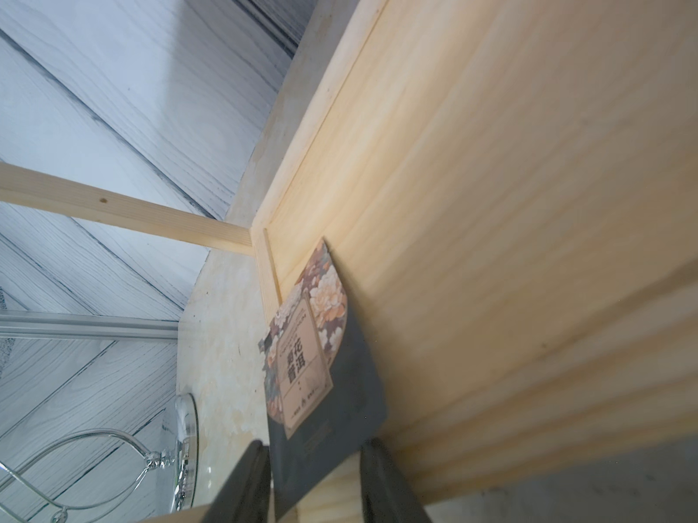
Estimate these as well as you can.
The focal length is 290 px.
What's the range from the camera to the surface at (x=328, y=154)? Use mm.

157 millimetres

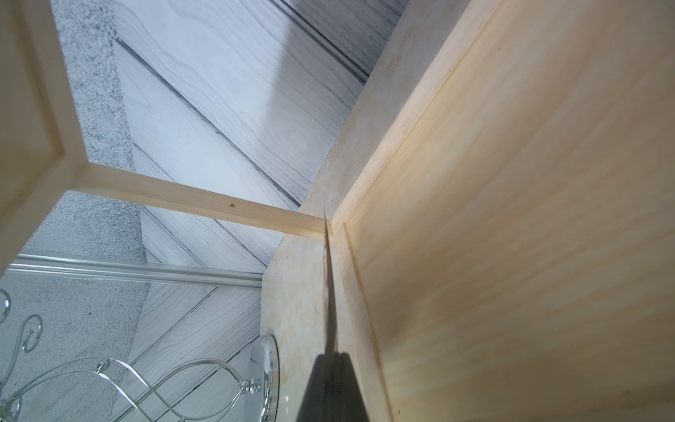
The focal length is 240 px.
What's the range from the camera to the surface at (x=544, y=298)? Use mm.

81 millimetres

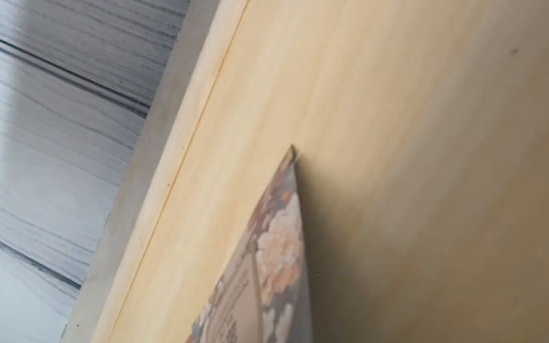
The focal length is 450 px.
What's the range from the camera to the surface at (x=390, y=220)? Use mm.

96 millimetres

